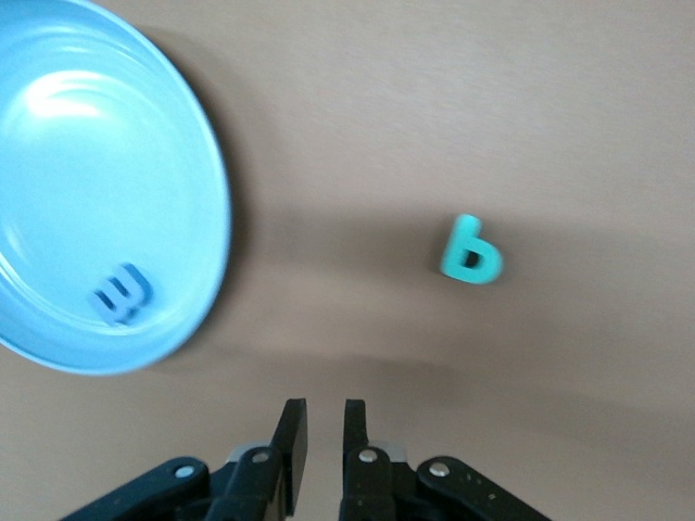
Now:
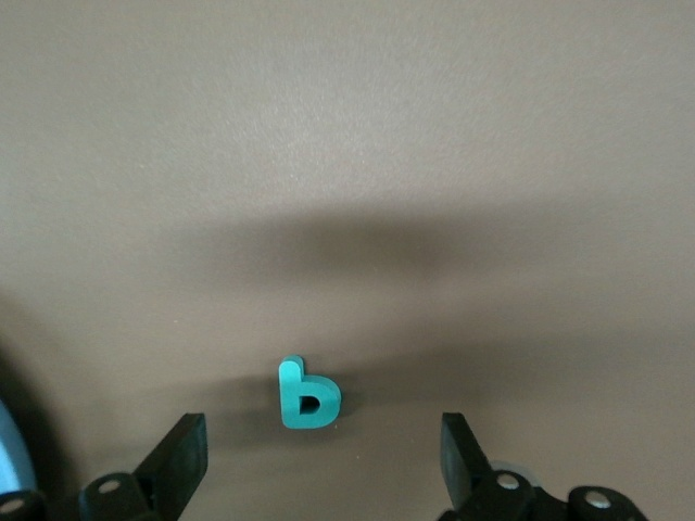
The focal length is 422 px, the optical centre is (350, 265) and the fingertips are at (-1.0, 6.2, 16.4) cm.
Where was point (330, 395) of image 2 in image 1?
[495, 259]
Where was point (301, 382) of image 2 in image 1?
[473, 238]
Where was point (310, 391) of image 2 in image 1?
[478, 248]
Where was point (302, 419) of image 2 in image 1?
[461, 271]
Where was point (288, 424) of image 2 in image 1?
[445, 271]
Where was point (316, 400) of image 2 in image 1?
[481, 259]
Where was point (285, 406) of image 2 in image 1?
[448, 254]
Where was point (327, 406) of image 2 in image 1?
[489, 267]
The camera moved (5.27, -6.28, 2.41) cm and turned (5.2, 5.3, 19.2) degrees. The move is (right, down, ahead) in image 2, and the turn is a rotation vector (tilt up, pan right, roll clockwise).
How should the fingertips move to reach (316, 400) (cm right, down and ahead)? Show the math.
In image 1: (481, 259)
Lens distortion: small
Without the rotation = (481, 259) rotated by (-5.2, -5.3, -19.2) degrees = (437, 261)
Shift in y = 261 − 400 = -139 px
Pixels from centre = 261 − 265 = -4 px
Depth = (focal length × move down − pixels from centre × move ahead) / shift = (422 × (-6.28) − (-4) × 2.41) / (-139) = (-2650.16 − (-9.64)) / (-139) = -2640.52 / (-139) = 19.0 cm
Right of the camera = (x − centre x) × depth / focal length = (316 − 350) × 19.0 / 422 = -1.5 cm
Down from the camera = (y − centre y) × depth / focal length = (400 − 265) × 19.0 / 422 = 6.1 cm
From the fingertips = (right, down, depth) − fingertips = (-1.5, 6.1, 19.0) − (-1.0, 6.2, 16.4) = (-0.5, -0.1, 2.6) cm
Is that point where the fingertips would close? no
